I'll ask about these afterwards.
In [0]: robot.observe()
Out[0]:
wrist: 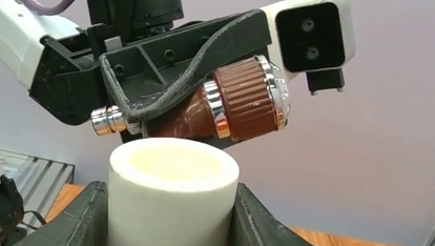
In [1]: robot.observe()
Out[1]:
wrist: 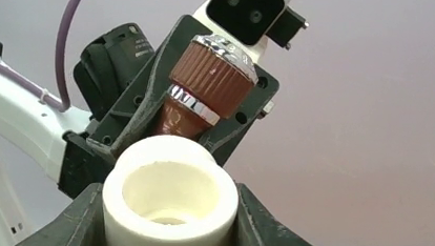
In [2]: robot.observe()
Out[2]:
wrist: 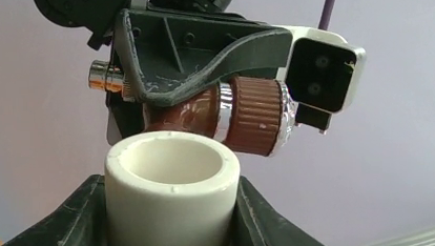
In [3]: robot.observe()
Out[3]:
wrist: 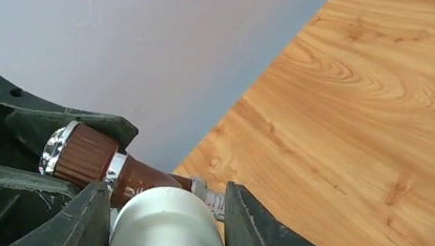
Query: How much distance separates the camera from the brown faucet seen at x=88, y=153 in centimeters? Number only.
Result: 20.2
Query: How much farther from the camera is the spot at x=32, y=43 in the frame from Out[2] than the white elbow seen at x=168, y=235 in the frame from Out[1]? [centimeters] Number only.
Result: 56.2
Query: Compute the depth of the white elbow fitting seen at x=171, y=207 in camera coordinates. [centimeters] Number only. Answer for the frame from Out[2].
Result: 10.5
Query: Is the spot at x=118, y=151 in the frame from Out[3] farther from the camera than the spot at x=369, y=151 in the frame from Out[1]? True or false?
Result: False
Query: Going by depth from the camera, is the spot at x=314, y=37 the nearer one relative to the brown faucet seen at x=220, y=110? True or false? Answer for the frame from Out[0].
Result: False
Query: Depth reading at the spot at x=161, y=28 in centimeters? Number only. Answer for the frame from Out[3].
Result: 68.6
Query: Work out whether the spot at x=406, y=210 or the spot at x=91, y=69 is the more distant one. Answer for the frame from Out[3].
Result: spot at x=91, y=69
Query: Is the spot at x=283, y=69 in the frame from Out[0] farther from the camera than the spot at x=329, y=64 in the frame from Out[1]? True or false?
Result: False
